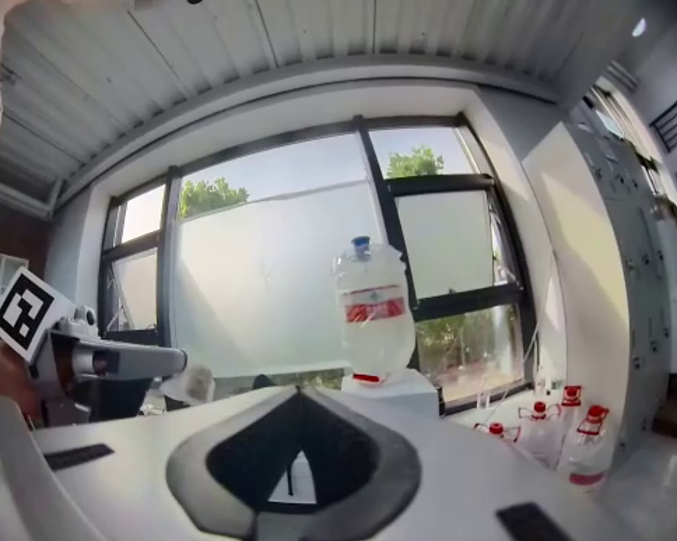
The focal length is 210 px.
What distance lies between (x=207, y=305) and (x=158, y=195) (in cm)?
127.7

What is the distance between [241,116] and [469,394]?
2.552m

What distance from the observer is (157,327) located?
3.794ft

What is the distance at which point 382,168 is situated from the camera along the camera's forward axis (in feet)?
4.974

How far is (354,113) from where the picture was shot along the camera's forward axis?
148.8 cm

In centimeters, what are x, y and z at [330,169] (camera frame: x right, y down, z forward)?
(-4.2, -74.8, 149.5)

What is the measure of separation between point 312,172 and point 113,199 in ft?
7.153

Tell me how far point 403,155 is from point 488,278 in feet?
3.599

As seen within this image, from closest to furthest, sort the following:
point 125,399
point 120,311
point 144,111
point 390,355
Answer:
1. point 125,399
2. point 390,355
3. point 144,111
4. point 120,311

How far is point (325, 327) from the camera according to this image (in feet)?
4.153

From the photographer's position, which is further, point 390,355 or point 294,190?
point 294,190

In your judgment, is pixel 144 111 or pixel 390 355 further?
pixel 144 111

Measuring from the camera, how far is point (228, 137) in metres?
1.406

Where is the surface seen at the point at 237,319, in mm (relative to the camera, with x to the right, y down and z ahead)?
(-670, 327, 1272)

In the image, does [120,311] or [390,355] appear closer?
[390,355]

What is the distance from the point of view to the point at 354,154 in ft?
4.994

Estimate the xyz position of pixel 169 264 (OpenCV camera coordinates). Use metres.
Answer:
(-1.294, -0.058, 1.316)

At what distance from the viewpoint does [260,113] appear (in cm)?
128.6

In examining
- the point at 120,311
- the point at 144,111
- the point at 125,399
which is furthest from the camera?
the point at 120,311

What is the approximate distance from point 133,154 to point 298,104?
1.523 meters

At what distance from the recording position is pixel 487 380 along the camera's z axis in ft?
3.672

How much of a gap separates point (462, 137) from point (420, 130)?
378 millimetres

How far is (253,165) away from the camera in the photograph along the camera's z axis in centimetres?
152.3
